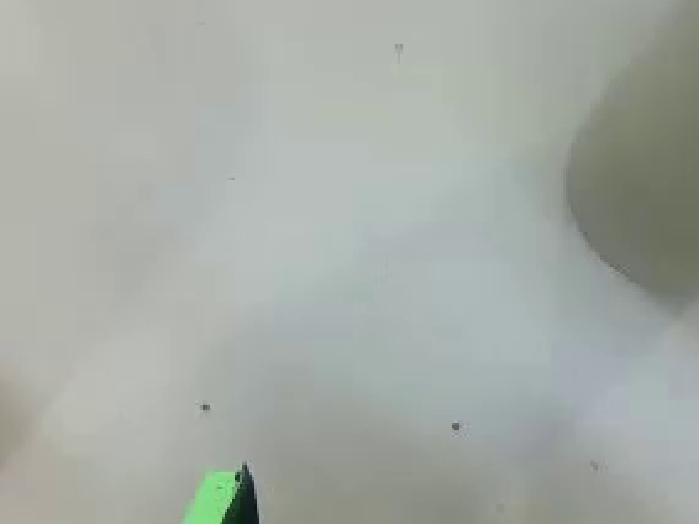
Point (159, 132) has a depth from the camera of 272mm.
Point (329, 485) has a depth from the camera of 261mm.
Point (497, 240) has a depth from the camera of 270mm.
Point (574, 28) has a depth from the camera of 279mm.
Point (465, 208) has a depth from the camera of 271mm.
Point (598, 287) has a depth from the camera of 269mm.
